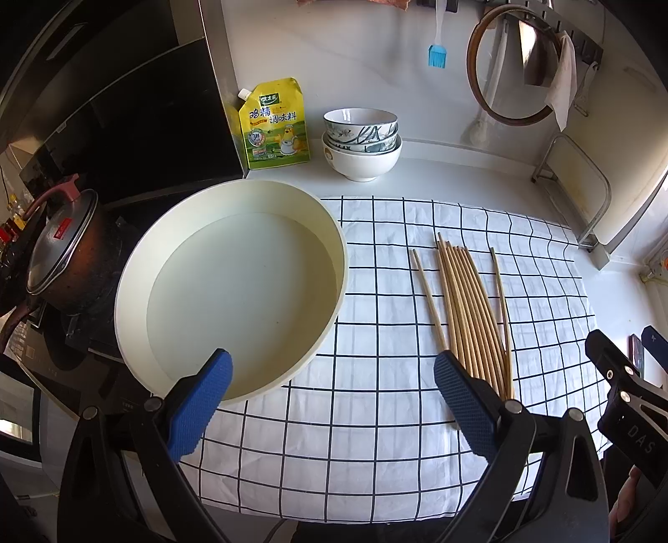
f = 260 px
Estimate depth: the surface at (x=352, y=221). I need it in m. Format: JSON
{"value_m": 0.370}
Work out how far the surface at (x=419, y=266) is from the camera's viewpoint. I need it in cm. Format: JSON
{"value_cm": 32.9}
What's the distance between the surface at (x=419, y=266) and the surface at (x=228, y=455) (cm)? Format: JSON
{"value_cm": 33.0}
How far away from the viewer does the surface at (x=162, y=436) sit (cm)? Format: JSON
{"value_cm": 5.5}
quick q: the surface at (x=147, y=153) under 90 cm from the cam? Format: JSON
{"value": true}
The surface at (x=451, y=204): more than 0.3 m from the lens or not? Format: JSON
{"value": true}
